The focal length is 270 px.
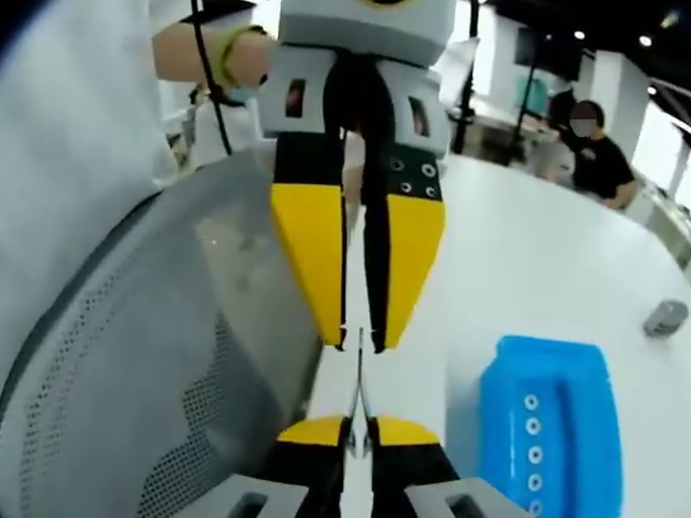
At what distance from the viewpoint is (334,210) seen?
7.5 cm

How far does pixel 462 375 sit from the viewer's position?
0.201 m

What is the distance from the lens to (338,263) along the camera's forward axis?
7.3 centimetres

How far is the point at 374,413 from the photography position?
0.178 m

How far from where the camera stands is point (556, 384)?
6.96 inches

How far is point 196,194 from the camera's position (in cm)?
17.0

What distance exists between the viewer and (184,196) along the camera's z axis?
0.162 m

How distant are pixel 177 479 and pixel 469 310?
30.6 cm

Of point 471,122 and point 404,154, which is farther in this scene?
point 471,122

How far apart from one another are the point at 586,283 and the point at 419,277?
1.338 ft

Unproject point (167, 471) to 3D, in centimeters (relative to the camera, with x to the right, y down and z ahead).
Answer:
(-12.8, 14.2, 11.0)

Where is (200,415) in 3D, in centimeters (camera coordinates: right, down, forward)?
(-10.9, 11.2, 15.2)

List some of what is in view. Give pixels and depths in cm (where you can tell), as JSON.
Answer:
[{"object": "wide white table", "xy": [506, 253], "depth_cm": 33.1}, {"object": "small grey block", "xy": [667, 318]}, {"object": "thin metal tweezers", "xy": [358, 385]}, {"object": "blue container", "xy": [588, 467]}, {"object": "chair", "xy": [163, 378], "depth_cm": 14.0}]

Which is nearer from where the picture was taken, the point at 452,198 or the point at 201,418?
the point at 201,418

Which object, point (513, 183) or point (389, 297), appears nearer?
point (389, 297)

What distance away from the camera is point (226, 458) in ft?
0.481

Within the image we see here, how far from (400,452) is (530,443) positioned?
17.6 centimetres

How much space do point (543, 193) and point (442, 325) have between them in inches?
21.22
